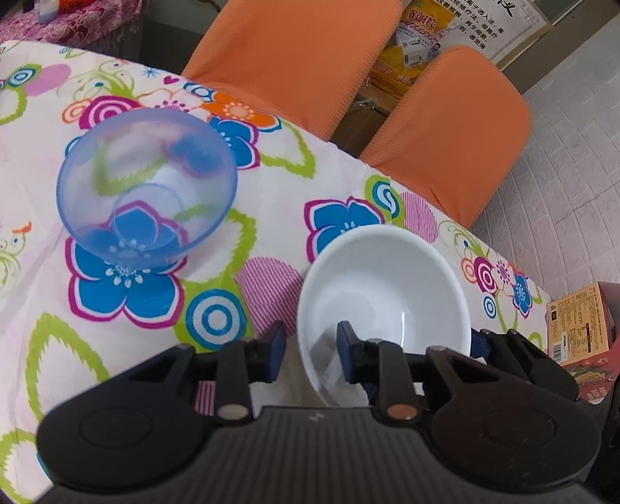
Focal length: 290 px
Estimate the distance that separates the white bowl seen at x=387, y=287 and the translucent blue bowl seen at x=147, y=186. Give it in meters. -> roughly 0.173 m
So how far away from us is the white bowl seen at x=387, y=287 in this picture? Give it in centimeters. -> Around 18.5 cm.
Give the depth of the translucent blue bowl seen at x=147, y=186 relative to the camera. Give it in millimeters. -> It's about 162 mm away.
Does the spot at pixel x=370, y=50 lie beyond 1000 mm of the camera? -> No
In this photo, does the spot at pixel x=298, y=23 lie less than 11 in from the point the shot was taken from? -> No
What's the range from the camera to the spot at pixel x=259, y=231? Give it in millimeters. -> About 190 mm from the camera.
